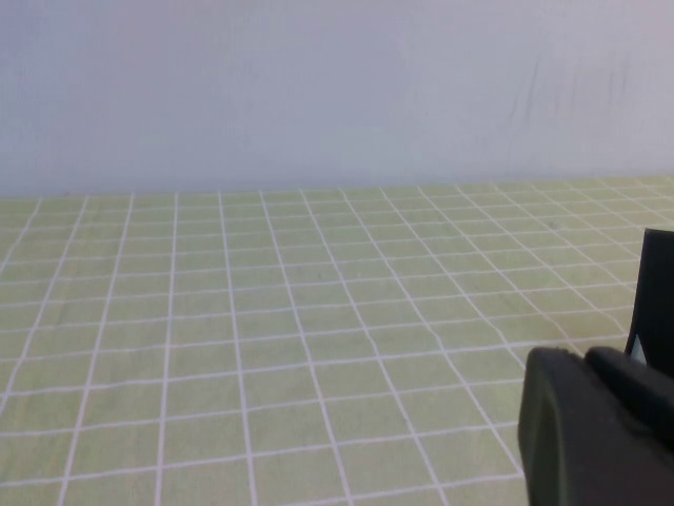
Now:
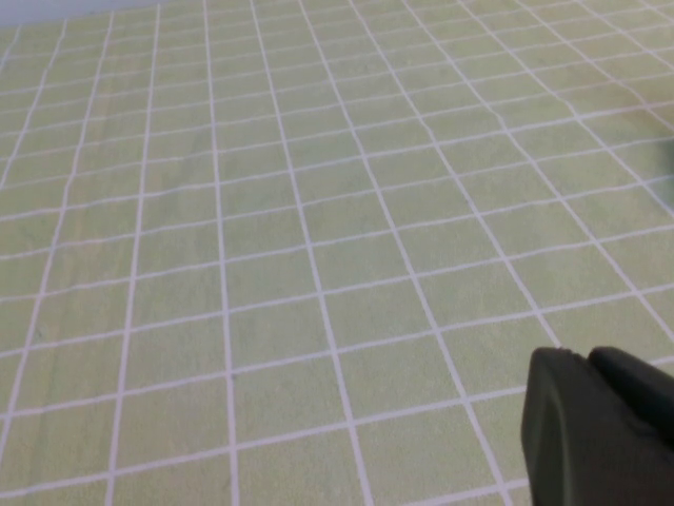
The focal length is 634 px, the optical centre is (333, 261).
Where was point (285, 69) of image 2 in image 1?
[245, 268]
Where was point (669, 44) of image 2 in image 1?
[588, 282]
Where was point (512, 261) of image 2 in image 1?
[444, 489]
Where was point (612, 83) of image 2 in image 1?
[538, 315]
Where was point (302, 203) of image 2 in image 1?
[247, 409]
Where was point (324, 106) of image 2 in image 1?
[278, 310]
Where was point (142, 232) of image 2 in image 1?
[82, 427]
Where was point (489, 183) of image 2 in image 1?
[426, 404]
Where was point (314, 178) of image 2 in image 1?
[261, 382]
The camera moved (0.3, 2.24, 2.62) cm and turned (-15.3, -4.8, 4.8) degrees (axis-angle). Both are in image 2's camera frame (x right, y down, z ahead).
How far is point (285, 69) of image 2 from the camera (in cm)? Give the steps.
Match in image 1: (245, 268)
Lens distortion: small
Corrected for the turn = (245, 268) rotated by (15.3, 4.8, -4.8) degrees = (291, 101)
Disparity in y = 101 - 69 = 32 px
Pixels from centre = 101 - 261 = -160 px
Depth = (focal length * move down - pixels from centre * move ahead) / disparity = (634 * 2.24 - (-160) * 2.62) / 32 = (1420.16 - (-419.2)) / 32 = 1839.36 / 32 = 57.5 cm
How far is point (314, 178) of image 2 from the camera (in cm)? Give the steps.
Match in image 1: (261, 382)
Lens distortion: small
Corrected for the turn = (261, 382) rotated by (15.3, 4.8, -4.8) degrees = (318, 214)
Disparity in y = 214 - 178 = 36 px
Pixels from centre = 214 - 261 = -47 px
Depth = (focal length * move down - pixels from centre * move ahead) / disparity = (634 * 2.24 - (-47) * 2.62) / 36 = (1420.16 - (-123.14)) / 36 = 1543.3 / 36 = 42.9 cm
